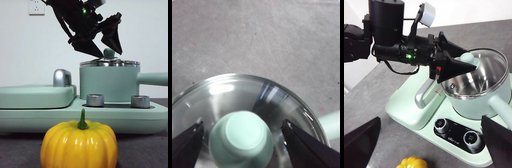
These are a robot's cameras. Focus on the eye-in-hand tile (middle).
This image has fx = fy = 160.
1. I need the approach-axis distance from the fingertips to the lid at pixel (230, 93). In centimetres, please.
Approximately 5.9 cm.
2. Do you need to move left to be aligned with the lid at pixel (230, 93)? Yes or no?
Yes.
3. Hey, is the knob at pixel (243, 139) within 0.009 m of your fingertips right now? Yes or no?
No.
